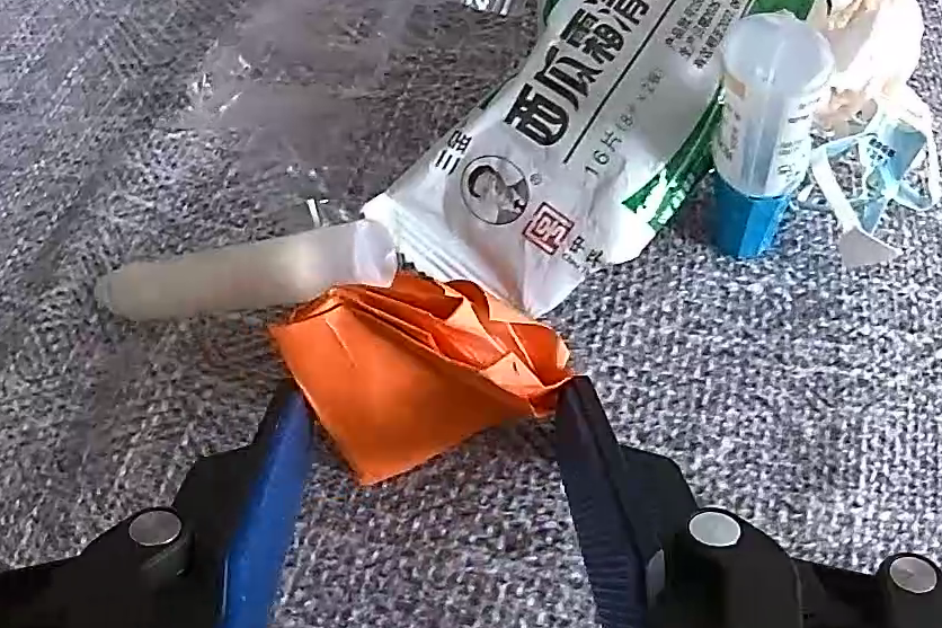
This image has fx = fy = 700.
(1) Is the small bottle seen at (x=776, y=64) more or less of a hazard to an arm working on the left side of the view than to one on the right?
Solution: less
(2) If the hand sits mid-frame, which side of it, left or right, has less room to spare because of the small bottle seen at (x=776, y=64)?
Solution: right
